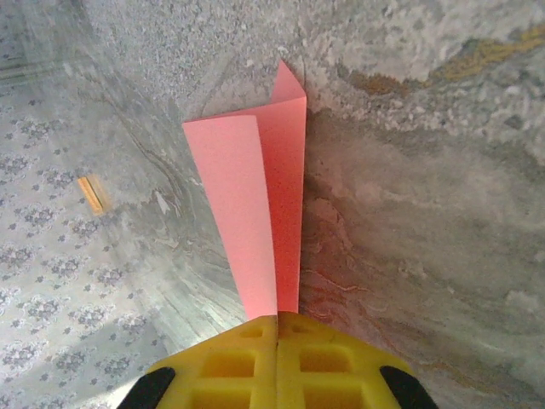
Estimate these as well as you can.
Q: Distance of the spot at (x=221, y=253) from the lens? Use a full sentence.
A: The depth of the spot at (x=221, y=253) is 0.181 m.
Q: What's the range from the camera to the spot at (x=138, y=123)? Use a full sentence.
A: The spot at (x=138, y=123) appears at a camera distance of 0.202 m.
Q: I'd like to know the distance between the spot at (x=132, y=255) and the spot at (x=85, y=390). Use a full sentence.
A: The direct distance between the spot at (x=132, y=255) and the spot at (x=85, y=390) works out to 0.367 m.
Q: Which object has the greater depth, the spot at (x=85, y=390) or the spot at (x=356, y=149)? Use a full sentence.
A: Looking at the spot at (x=85, y=390) and the spot at (x=356, y=149), the one further back is the spot at (x=85, y=390).
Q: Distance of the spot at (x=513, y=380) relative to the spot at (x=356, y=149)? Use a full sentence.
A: The real-world distance between the spot at (x=356, y=149) and the spot at (x=513, y=380) is approximately 0.060 m.
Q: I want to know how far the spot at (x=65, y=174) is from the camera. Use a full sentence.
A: The z-distance from the camera to the spot at (x=65, y=174) is 0.703 m.
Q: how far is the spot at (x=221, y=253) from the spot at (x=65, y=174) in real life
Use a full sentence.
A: The Euclidean distance from the spot at (x=65, y=174) to the spot at (x=221, y=253) measures 0.674 m.
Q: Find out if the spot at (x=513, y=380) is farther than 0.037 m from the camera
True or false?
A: True.
